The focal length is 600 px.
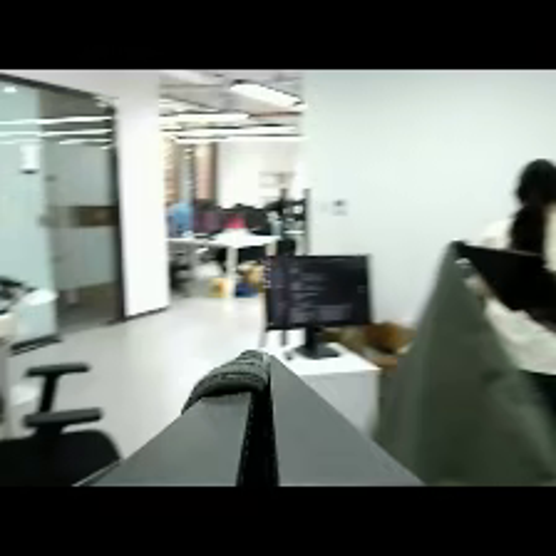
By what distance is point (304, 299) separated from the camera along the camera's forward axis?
2.345 meters

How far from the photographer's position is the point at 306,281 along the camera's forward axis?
2338mm

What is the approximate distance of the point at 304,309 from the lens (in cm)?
235.1

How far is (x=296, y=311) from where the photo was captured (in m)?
2.346
